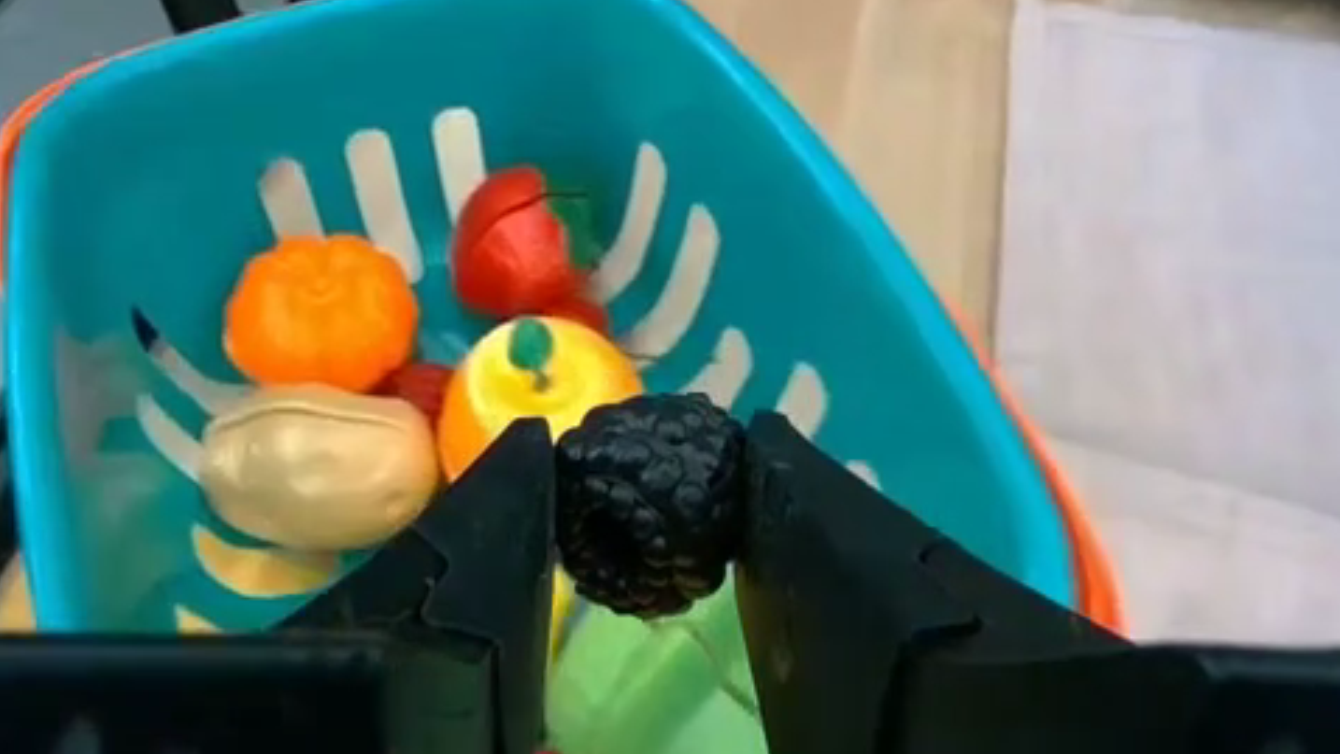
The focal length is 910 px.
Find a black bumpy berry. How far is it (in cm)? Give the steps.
Position in the image: (643, 505)
Edges: (651, 396), (651, 618)
Size in the image = 618 - 396 = 222 px
Real size ≈ 2.4 cm
Distance = focal length * real size / size in the image = 910 * 2.4 / 222 = 9.8 cm
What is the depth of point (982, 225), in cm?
30.8
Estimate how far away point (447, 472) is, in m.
0.225
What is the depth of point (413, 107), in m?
0.264
